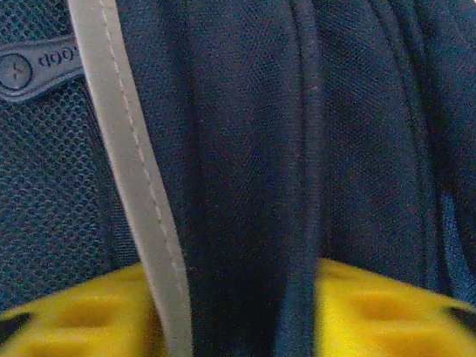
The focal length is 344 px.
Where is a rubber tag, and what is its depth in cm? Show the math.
Pixel: (33, 69)
Edges: (25, 43), (40, 93)
Apparent size = sqrt((40 - 25)^2 + (93 - 43)^2) = 52 px
Real size: about 1.5 cm
Distance = focal length * real size / apparent size = 344 * 1.5 / 52 = 9.9 cm
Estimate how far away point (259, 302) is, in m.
0.09
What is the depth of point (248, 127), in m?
0.09
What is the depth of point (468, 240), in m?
0.10
